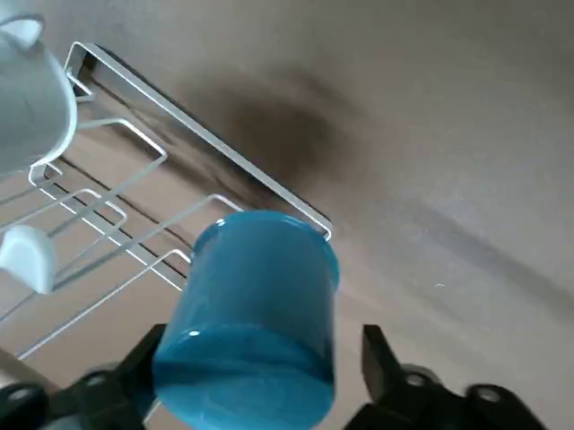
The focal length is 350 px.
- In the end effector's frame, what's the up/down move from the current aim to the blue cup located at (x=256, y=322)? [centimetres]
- 2.5cm up
